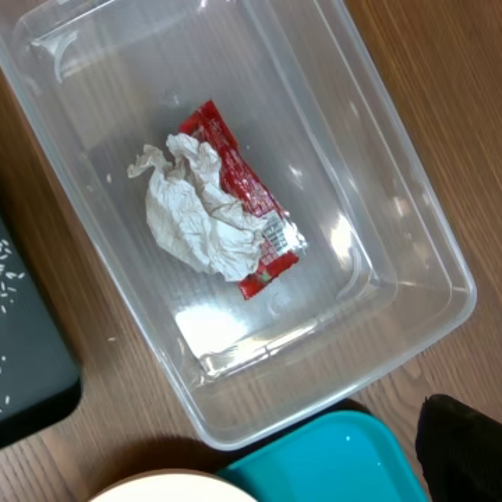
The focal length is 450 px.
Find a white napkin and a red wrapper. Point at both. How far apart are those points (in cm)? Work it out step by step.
White napkin: at (200, 223), depth ≈ 29.4 cm
Red wrapper: at (283, 244), depth ≈ 30.3 cm
Gap in the image plane ≈ 5.7 cm
Depth gap = 30.3 - 29.4 = 0.9 cm
Total distance = √(gap in the image plane² + depth gap²) = √(5.7² + 0.9²) = 5.8 cm
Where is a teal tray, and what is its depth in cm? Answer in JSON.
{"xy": [336, 460], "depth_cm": 37.1}
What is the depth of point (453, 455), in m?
0.082
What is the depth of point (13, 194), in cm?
34.5
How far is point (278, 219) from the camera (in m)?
0.297
